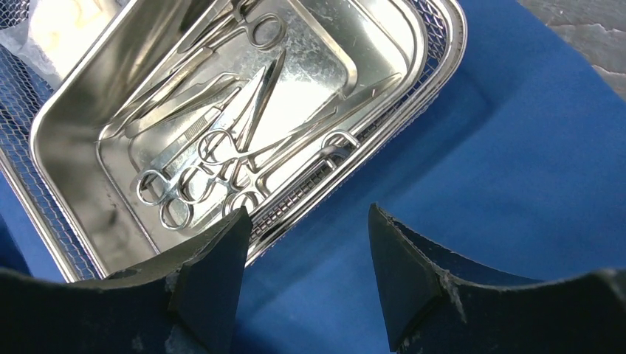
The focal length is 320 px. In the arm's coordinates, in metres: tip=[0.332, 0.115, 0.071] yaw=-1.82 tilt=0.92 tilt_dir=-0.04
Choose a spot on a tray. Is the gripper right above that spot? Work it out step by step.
Tray: at (107, 220)
Where the gripper would land: (333, 203)
Offset right in the picture ≈ -0.174 m
Offset up in the picture ≈ -0.017 m
Picture right, in the arm's axes = (cos(yaw), sin(yaw)) = (cos(-1.82), sin(-1.82)) = (-0.247, -0.969)
Picture up, in the arm's axes = (-sin(yaw), cos(yaw)) = (0.969, -0.247)
Move = offset right × picture right + offset up × picture up = -0.174 × (-0.247, -0.969) + (-0.017) × (0.969, -0.247) = (0.027, 0.173) m
Target = tip + move = (0.332, 0.115) + (0.027, 0.173) = (0.359, 0.288) m
Length of the move = √(0.027² + 0.173²) = 0.175 m
Lined up (within 0.02 m)? 0.175 ≥ 0.02, so no
